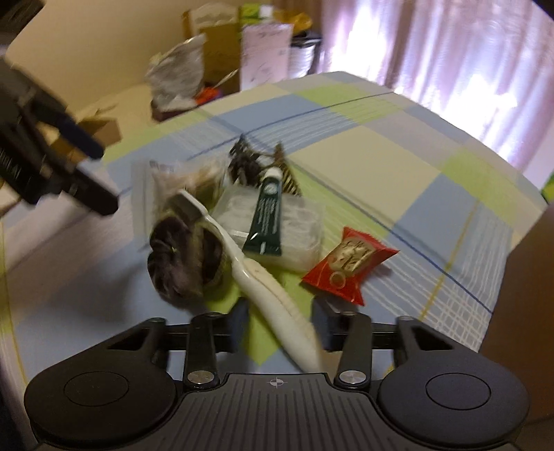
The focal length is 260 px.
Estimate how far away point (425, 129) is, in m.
0.379
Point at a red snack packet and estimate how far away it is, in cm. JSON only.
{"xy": [339, 274], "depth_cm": 16.9}
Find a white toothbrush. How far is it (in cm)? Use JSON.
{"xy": [295, 332], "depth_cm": 12.6}
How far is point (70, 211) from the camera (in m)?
0.213
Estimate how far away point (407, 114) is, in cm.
41.0
